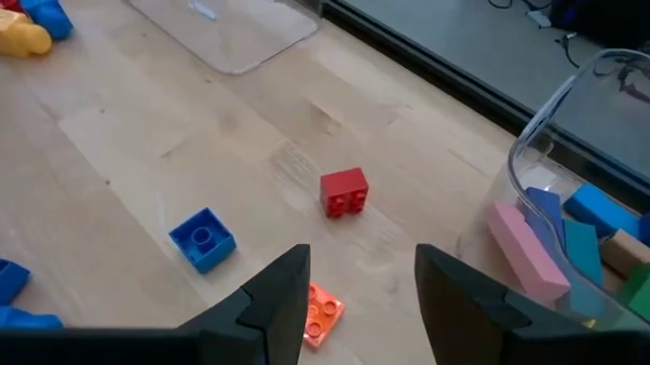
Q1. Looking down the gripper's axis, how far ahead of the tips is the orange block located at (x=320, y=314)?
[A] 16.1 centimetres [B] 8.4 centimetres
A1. [B] 8.4 centimetres

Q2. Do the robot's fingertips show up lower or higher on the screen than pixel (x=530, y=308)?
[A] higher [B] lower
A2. [A] higher

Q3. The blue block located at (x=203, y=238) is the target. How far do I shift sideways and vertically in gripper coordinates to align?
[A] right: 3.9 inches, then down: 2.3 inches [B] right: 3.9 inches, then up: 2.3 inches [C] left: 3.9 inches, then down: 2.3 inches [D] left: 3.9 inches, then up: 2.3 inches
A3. [C] left: 3.9 inches, then down: 2.3 inches

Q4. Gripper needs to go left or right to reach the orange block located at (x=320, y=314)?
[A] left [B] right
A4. [A] left

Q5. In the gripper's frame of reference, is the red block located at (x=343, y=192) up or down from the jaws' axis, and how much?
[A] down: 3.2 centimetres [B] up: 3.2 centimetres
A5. [A] down: 3.2 centimetres

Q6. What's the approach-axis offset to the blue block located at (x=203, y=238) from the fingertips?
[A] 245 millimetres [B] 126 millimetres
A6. [B] 126 millimetres

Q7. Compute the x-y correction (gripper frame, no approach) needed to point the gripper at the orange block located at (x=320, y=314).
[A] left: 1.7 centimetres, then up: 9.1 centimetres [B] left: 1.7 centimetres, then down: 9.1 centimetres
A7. [B] left: 1.7 centimetres, then down: 9.1 centimetres

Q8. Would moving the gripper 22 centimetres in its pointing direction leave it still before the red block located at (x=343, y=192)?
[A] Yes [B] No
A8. [B] No

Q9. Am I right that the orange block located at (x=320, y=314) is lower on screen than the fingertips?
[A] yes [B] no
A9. [A] yes

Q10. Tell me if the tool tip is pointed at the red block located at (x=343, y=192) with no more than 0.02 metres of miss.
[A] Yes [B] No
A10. [B] No

